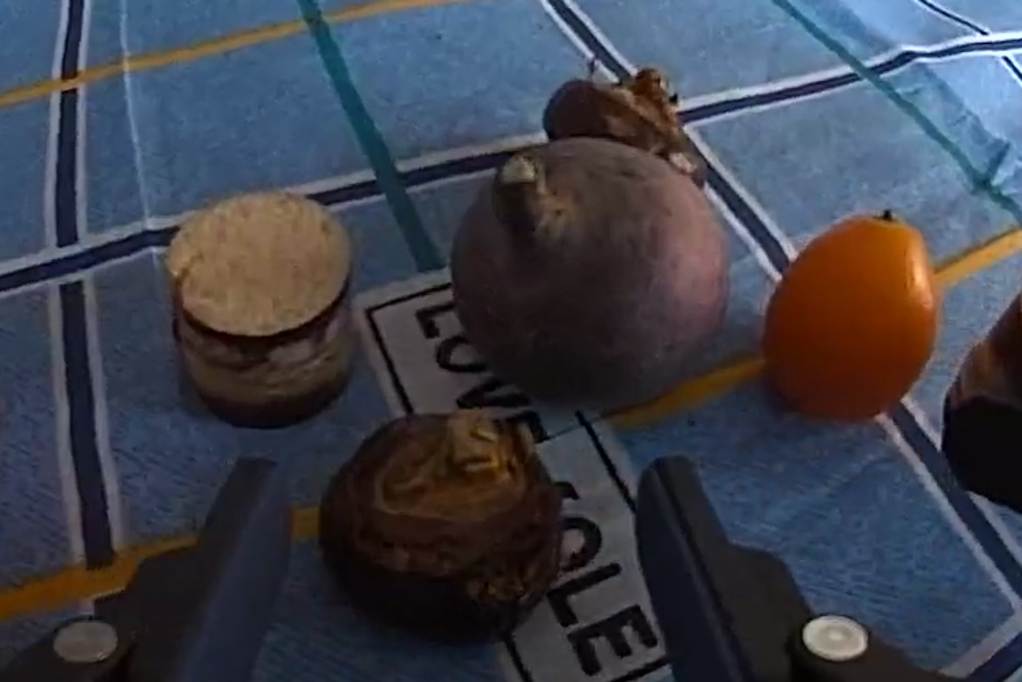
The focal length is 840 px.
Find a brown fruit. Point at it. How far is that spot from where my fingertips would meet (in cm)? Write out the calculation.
Where the fingertips would meet: at (462, 485), depth ~ 13.1 cm
Brown fruit: at (443, 523), depth ~ 11.6 cm
Forward = object depth - fingertip depth = 11.6 - 13.1 = -1.5 cm
Right of the fingertips ~ -0.3 cm
Down from the fingertips ~ 0.2 cm
Distance = sqrt(forward**2 + right**2 + down**2) = sqrt((-1.5)**2 + (-0.3)**2 + 0.2**2) = 1.5 cm
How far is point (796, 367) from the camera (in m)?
0.146
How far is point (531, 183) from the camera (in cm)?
12.0
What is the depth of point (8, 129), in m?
0.209
